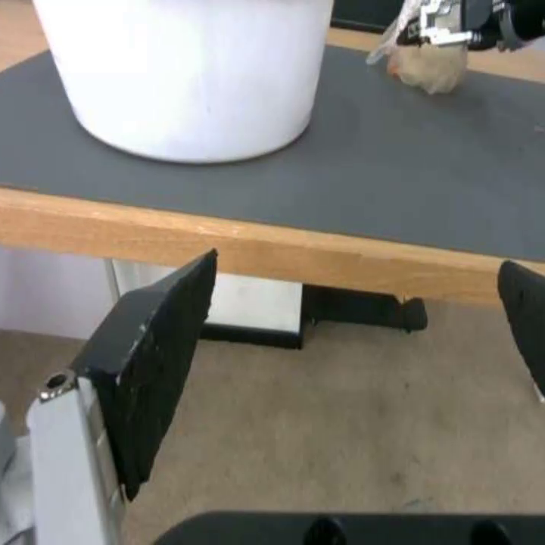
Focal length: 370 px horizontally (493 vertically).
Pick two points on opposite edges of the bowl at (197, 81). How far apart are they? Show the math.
Physical size ≈ 18.0 cm
Opposite edges: (61, 81), (318, 81)
Size in the image = 318 − 61 = 257 px
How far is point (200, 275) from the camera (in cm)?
11.7
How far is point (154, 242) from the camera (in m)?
0.23
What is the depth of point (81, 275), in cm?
110.3
